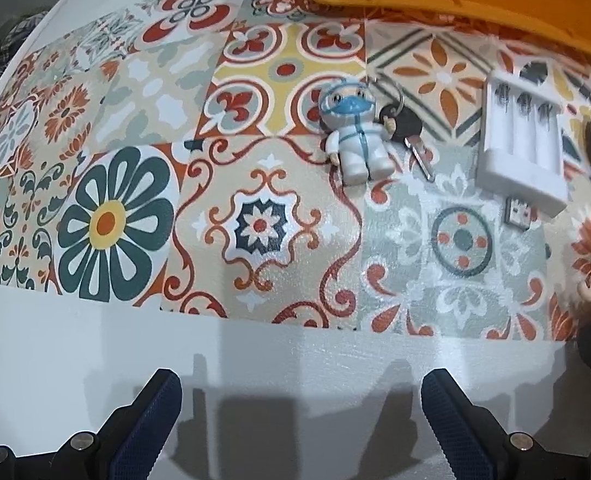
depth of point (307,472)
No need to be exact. ~118 millimeters
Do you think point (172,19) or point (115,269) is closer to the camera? point (115,269)
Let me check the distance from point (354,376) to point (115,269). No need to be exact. ~131 millimeters
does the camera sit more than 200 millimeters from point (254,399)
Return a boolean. false
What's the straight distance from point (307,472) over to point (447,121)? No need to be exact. ~182 millimeters
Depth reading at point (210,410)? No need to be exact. ~132 millimeters
